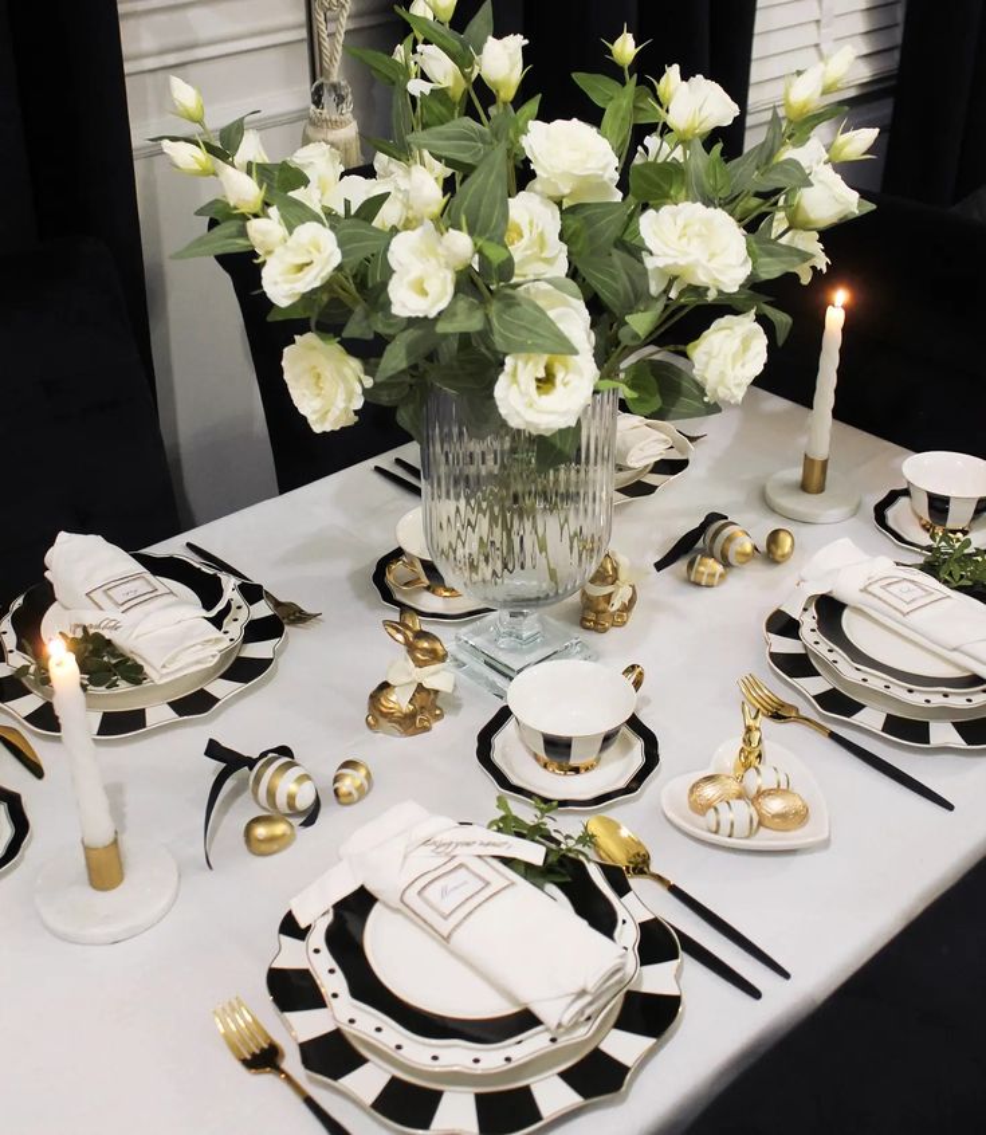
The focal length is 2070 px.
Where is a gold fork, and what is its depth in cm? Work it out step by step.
Location: (863, 754)
Edge pixels: (739, 682), (954, 808)
Apparent size = sqrt((954 - 739)**2 + (808 - 682)**2) = 249 px
True size ~ 21.4 cm
Distance from the camera = focal length * true size / apparent size = 2070 * 21.4 / 249 = 177.9 cm
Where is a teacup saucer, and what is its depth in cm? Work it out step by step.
Location: (557, 786)
Edge pixels: (476, 758), (653, 772)
Apparent size = sqrt((653 - 476)**2 + (772 - 758)**2) = 178 px
True size ~ 14.7 cm
Distance from the camera = focal length * true size / apparent size = 2070 * 14.7 / 178 = 170.9 cm
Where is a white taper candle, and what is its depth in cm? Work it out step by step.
Location: (81, 746)
Edge pixels: (54, 639), (102, 845)
Apparent size = sqrt((102 - 54)**2 + (845 - 639)**2) = 212 px
True size ~ 15.6 cm
Distance from the camera = focal length * true size / apparent size = 2070 * 15.6 / 212 = 152.3 cm
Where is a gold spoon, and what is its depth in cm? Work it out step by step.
Location: (639, 867)
Edge pixels: (590, 821), (789, 977)
Apparent size = sqrt((789 - 590)**2 + (977 - 821)**2) = 253 px
True size ~ 19.8 cm
Distance from the camera = focal length * true size / apparent size = 2070 * 19.8 / 253 = 162.0 cm
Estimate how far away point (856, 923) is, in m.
1.574
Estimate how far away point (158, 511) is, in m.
2.315
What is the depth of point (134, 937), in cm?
157.5
